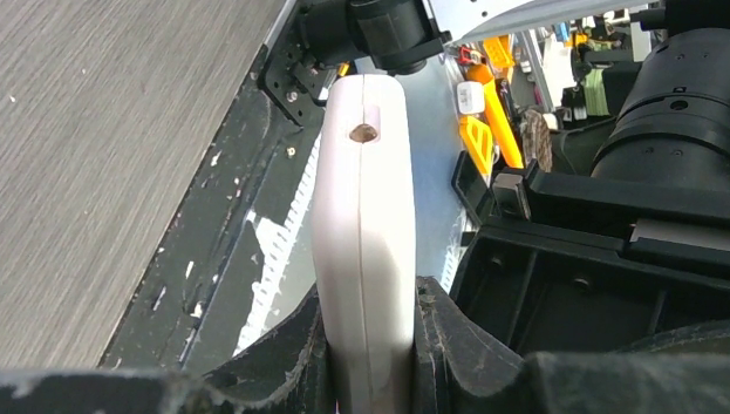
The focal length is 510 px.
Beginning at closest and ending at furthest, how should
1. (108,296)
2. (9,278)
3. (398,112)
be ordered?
(398,112) < (9,278) < (108,296)

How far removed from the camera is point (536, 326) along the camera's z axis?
0.161 meters

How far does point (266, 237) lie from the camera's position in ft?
1.558

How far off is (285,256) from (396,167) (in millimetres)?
421

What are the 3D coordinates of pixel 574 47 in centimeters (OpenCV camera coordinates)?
(59.7, -45.2, 140.6)

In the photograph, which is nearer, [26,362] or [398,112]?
[398,112]

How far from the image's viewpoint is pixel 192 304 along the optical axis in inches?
15.90

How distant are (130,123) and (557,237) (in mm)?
318

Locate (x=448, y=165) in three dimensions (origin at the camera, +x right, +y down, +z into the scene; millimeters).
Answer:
(140, -68, 841)

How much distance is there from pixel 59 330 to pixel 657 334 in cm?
33.1

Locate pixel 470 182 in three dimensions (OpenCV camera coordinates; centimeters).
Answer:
(18.8, -4.3, 89.0)

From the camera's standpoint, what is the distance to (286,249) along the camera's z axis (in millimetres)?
497

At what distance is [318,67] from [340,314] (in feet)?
1.586

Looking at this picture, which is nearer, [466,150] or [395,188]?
[395,188]

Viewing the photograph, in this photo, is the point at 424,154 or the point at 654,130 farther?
the point at 424,154

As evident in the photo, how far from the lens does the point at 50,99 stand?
0.324 meters

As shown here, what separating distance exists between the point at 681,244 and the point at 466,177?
748mm

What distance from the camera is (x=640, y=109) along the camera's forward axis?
0.622 feet

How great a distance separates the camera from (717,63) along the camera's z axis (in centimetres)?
18.9

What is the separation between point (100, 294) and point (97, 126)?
0.371 feet

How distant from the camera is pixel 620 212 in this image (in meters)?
0.152

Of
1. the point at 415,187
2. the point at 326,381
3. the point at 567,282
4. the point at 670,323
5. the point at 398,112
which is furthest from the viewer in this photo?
the point at 415,187

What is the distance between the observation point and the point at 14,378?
0.034m
